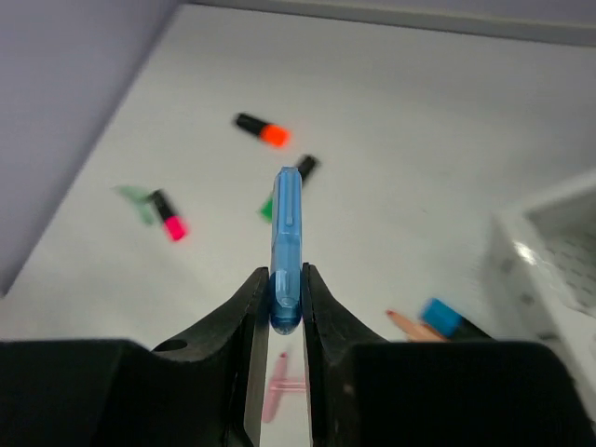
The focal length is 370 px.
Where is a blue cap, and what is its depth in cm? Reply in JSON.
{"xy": [438, 314], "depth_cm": 37.0}
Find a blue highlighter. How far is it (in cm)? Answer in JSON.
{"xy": [284, 312], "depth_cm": 13.1}
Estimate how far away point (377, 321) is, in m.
0.408
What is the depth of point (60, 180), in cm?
72.6
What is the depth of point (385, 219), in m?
0.440
